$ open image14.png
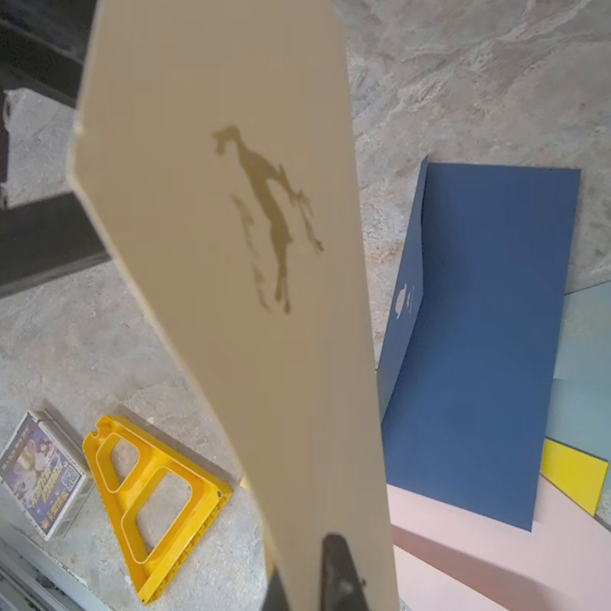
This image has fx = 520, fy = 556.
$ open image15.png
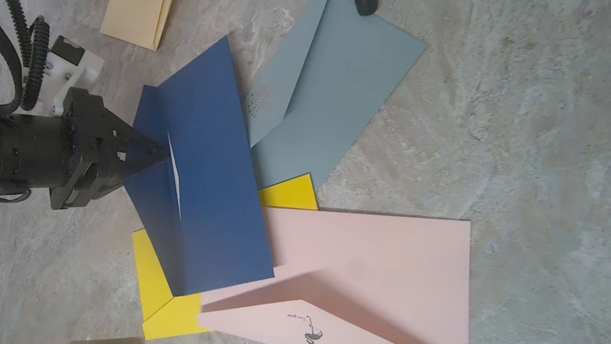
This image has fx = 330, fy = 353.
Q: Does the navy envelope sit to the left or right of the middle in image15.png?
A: left
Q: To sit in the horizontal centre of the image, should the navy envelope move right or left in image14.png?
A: left
